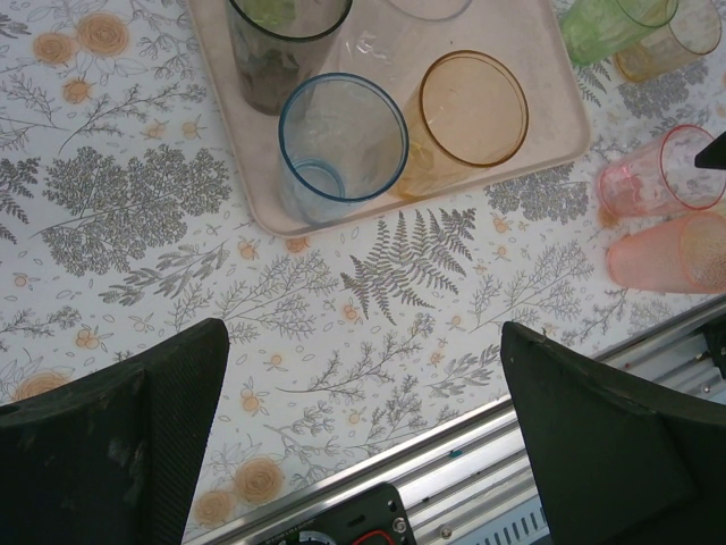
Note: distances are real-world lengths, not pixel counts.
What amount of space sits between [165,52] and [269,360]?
0.287 metres

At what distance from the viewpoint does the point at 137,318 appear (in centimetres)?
36.6

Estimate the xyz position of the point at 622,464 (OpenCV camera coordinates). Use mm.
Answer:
(47, 34, 79)

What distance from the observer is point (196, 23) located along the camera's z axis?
1.300 feet

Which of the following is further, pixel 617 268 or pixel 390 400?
pixel 617 268

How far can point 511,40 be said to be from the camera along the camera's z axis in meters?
0.482

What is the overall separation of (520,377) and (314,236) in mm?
301

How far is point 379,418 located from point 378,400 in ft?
0.055

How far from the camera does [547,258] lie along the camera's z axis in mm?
473

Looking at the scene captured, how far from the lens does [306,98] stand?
28.3 cm

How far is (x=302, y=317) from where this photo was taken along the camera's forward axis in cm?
40.1

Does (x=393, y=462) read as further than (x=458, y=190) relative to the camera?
No

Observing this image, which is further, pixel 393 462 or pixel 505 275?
pixel 505 275

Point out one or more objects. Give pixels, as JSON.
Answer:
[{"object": "green glass", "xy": [596, 25]}, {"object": "grey glass", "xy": [284, 45]}, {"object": "blue glass", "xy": [340, 142]}, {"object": "orange glass", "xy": [474, 108]}, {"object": "yellowish glass", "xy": [669, 34]}]

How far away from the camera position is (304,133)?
34.3 cm

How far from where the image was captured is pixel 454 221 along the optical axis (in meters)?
0.448

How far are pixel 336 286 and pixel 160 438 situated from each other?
313mm

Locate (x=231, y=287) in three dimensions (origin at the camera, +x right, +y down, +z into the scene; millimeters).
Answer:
(-111, 13, 388)
